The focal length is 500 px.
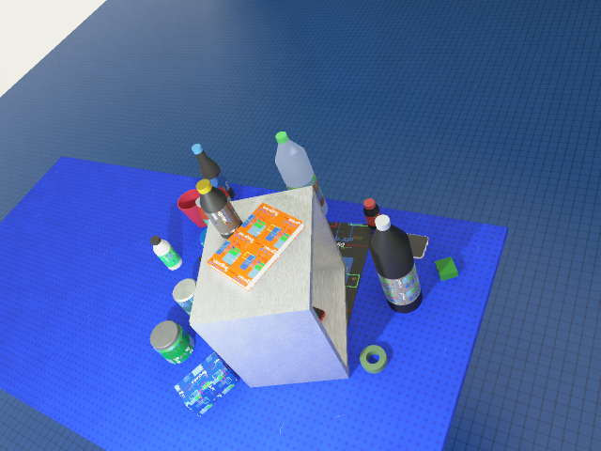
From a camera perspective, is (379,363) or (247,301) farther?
(379,363)

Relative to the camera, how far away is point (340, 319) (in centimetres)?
125.8

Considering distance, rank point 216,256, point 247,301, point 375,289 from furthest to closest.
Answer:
1. point 375,289
2. point 216,256
3. point 247,301

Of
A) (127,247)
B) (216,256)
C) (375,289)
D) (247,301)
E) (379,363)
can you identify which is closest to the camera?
(247,301)

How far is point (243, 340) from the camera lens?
3.424ft

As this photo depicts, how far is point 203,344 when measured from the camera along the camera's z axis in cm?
136.1

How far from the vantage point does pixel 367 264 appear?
1.360 metres

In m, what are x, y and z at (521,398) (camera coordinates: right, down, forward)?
(0.799, 0.626, 1.818)

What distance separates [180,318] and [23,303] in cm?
63.5

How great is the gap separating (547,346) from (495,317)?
21.4 cm

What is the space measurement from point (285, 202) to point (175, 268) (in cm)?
58.7

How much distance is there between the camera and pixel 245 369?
1155mm

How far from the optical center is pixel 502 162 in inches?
99.54

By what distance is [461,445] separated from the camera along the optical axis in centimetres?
178.1

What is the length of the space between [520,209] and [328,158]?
1.105 metres

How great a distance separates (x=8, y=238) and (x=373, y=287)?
1.470 meters

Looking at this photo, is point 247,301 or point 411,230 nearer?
point 247,301

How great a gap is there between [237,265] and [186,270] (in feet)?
1.850

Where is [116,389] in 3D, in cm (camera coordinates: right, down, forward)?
(-49.4, 44.1, 135.5)

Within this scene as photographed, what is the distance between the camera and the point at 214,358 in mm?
1235

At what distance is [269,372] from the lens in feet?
3.816

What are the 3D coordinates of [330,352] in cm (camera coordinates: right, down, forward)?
(6.3, 27.2, 107.4)

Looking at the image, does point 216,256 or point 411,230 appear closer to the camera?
point 216,256
